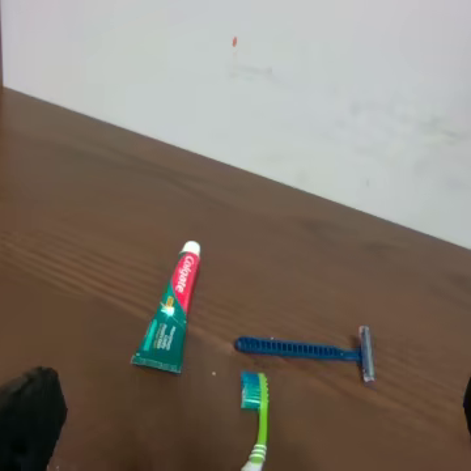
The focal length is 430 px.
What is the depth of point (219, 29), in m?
0.552
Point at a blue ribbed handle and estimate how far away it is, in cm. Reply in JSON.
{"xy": [258, 346], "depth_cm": 33.4}
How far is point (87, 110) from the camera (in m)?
0.654
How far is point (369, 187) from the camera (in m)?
0.600
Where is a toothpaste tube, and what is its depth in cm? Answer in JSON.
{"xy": [160, 353], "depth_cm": 29.7}
